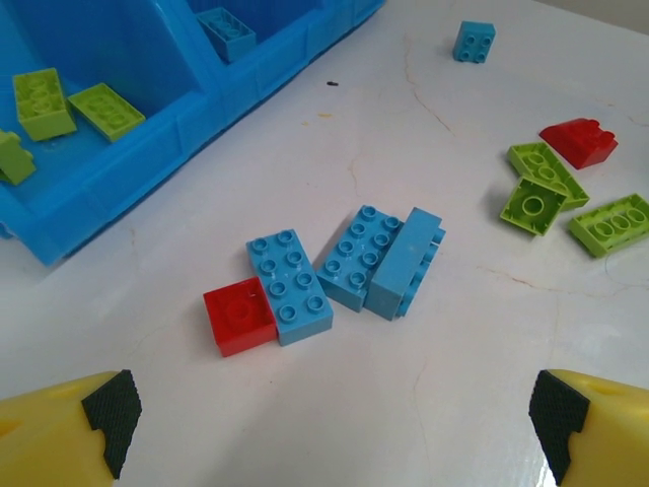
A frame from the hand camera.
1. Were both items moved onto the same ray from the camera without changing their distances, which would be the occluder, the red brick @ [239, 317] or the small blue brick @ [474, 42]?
The red brick.
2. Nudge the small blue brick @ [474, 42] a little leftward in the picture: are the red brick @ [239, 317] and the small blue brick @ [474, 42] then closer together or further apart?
Closer together.
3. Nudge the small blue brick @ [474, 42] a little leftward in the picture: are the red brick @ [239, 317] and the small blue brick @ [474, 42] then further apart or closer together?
Closer together.
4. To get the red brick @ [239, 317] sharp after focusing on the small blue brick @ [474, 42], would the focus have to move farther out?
No.
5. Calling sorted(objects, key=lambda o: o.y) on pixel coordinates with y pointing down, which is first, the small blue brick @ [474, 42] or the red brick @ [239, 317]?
The small blue brick.
